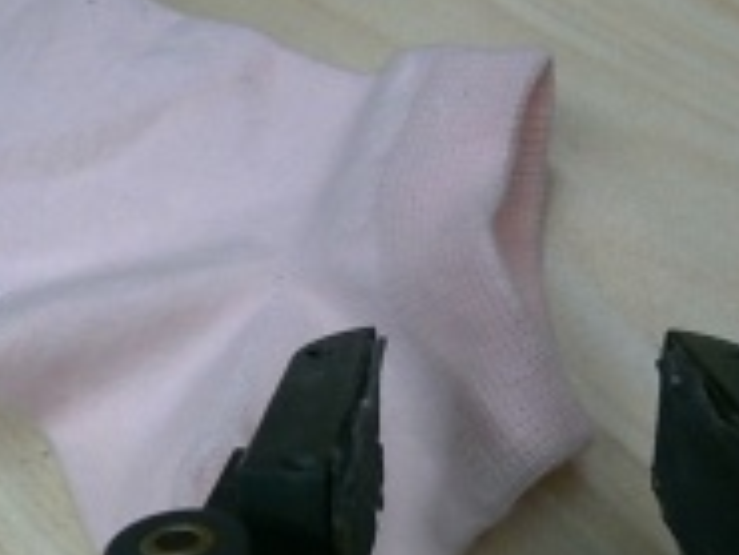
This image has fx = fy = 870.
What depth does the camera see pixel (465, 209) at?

123mm

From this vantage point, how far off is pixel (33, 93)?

161mm

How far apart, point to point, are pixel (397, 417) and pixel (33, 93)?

94mm

